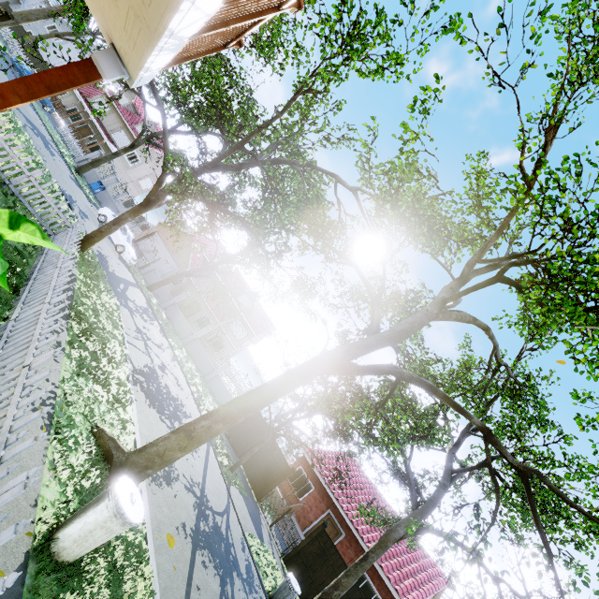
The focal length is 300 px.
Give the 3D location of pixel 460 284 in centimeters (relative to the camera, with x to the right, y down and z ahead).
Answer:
(484, -44, 904)

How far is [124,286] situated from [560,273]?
19.2 meters

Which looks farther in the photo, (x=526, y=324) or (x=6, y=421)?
(x=526, y=324)

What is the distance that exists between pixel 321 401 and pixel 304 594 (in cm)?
960

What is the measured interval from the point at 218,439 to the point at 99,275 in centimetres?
1026

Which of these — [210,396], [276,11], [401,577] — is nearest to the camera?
[276,11]

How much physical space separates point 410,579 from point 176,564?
1751cm

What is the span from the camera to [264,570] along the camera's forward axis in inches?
451

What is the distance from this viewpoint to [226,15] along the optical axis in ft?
6.60

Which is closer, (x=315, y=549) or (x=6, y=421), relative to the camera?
(x=6, y=421)

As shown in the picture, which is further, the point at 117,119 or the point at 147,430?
the point at 117,119

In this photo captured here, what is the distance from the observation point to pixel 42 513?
4.00 metres

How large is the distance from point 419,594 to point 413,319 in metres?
18.5

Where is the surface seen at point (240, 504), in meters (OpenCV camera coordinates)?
(-2.68, 9.25, 13.49)

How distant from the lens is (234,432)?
792 inches

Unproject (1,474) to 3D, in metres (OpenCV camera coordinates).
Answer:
(-2.70, 1.58, 2.71)

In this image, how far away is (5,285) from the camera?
7.86 ft

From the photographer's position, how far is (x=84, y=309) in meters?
9.50

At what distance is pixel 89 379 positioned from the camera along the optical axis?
7172 millimetres

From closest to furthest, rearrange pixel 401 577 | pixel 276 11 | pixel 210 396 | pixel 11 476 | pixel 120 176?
pixel 276 11
pixel 11 476
pixel 401 577
pixel 210 396
pixel 120 176

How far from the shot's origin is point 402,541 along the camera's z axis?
20156 millimetres

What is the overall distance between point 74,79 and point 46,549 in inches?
208

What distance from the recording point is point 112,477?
5.69m
